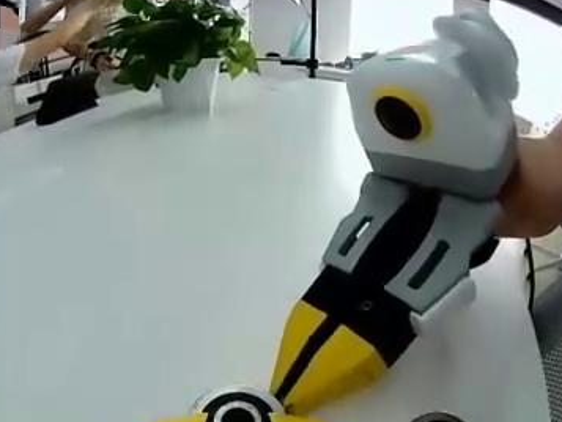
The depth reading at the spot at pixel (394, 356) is 12 centimeters.
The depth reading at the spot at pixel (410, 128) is 14 centimeters.
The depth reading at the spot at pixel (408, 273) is 14 centimeters.
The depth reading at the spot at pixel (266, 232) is 27 centimeters.
